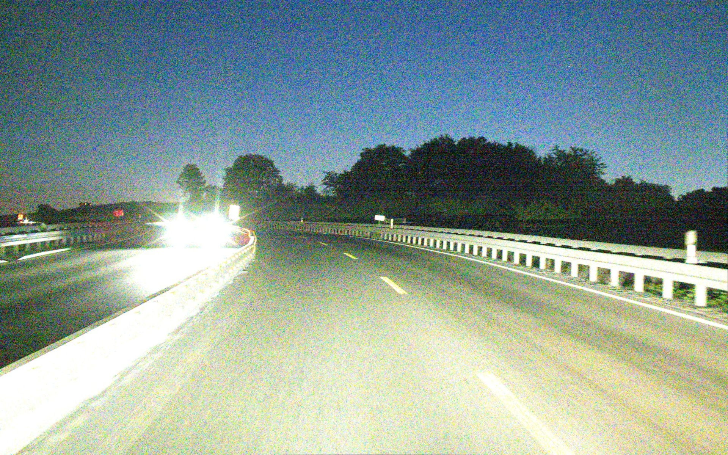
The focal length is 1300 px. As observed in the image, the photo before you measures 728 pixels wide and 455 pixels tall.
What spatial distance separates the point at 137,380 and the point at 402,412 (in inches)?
113

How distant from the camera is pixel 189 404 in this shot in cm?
1005

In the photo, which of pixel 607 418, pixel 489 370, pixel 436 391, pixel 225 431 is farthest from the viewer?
pixel 489 370

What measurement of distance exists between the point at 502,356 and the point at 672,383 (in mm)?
2506

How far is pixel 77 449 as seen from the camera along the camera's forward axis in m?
8.19

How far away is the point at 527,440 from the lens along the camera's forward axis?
872cm

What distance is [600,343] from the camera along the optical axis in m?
15.0

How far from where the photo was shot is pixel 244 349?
14241mm

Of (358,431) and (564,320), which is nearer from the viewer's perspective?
(358,431)

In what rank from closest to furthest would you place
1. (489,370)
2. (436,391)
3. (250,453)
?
1. (250,453)
2. (436,391)
3. (489,370)

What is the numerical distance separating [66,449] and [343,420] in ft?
6.97

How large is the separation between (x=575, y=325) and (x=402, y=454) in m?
9.76

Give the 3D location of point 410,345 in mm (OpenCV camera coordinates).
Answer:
(551, 1370, 14632)

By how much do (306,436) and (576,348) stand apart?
6463 millimetres

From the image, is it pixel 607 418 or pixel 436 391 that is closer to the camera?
pixel 607 418

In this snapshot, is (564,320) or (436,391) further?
(564,320)

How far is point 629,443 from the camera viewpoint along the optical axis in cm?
849

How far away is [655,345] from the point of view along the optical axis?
14.9 meters

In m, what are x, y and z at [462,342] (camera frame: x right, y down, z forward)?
(1.17, 1.37, 15.00)

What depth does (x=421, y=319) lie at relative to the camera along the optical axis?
1806 cm

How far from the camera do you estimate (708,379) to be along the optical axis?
11940mm

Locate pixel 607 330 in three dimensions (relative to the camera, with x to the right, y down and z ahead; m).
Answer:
(3.19, 1.38, 16.87)

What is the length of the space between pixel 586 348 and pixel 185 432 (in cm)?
677
